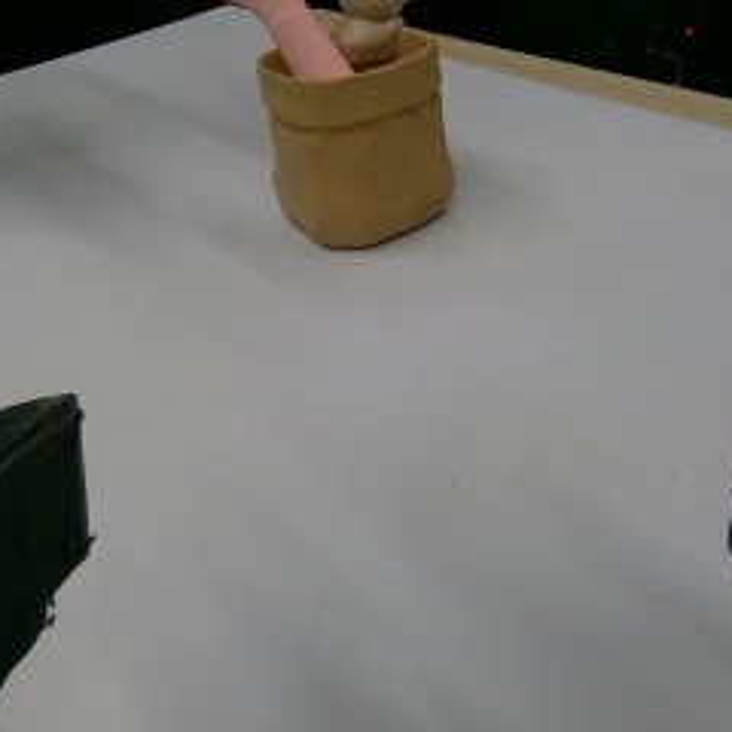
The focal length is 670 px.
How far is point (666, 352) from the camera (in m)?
0.233
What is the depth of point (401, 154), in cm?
28.2
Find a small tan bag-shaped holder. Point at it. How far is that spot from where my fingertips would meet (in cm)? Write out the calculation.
Where the fingertips would meet: pixel (393, 404), depth ≈ 11.2 cm
Small tan bag-shaped holder: pixel (358, 129), depth ≈ 26.7 cm
Forward = object depth − fingertip depth = 26.7 − 11.2 = 15.5 cm
Right of the fingertips ≈ -0.2 cm
Down from the fingertips ≈ -10.2 cm
Distance = √(forward² + right² + down²) = √(15.5² + (-0.2)² + (-10.2)²) = 18.6 cm
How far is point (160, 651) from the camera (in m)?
0.171
